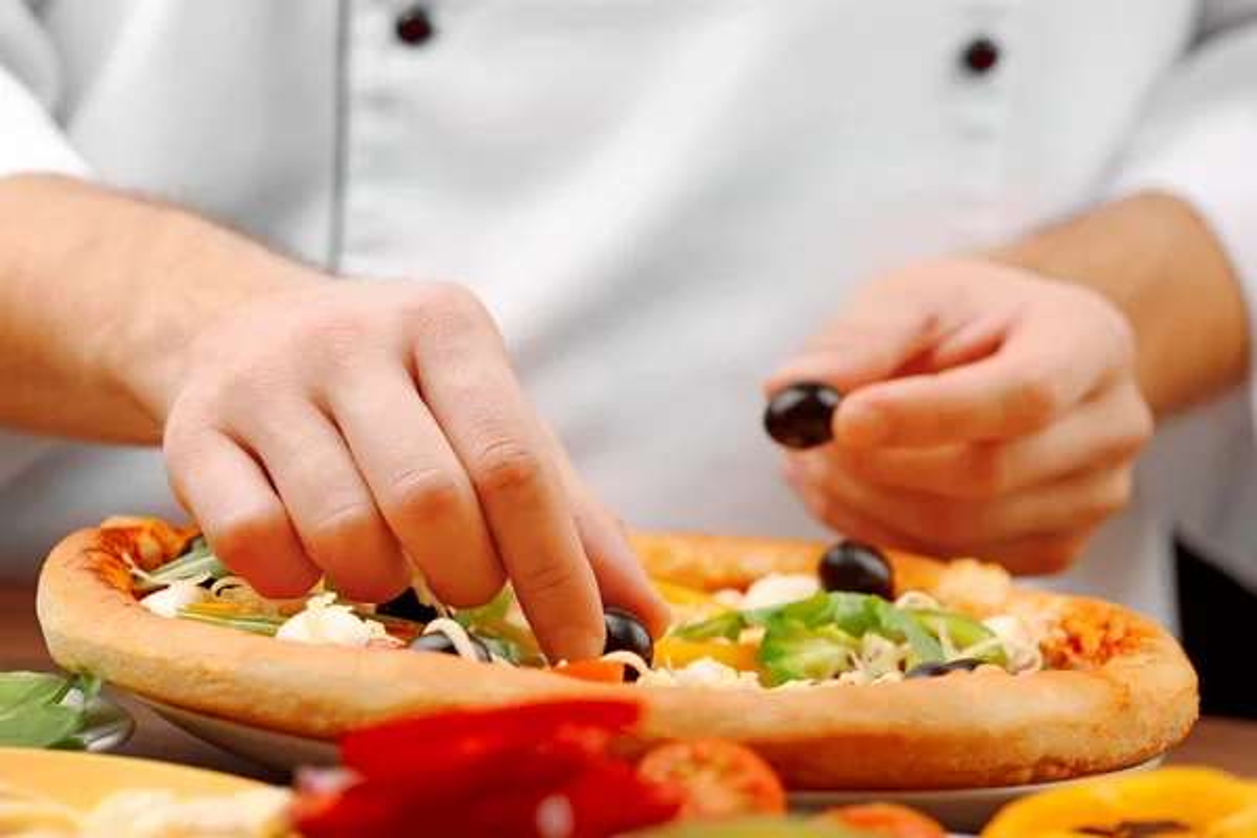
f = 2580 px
### Please estimate how far the red bell pepper at (476, 732) lies from the golden brown crust at (792, 723).
13.0cm

### Determine whether the yellow pepper slice at (704, 650) is positioned at a distance of less than 55cm from the camera. Answer yes or no.
no

### Work out how far the sliced tomato at (715, 778) is from the camera's viewpoint.
59.1cm

### The red bell pepper at (476, 732) and the golden brown crust at (792, 723): which is further from the camera?
the golden brown crust

### Estimate the distance between the camera and the spot at pixel (947, 350).
113.0cm

### Work out how far the yellow pepper slice at (704, 650) is from the sliced tomato at (715, 778).
25.9cm

### I want to know how far the spot at pixel (602, 543) is from the camera.
81.5cm

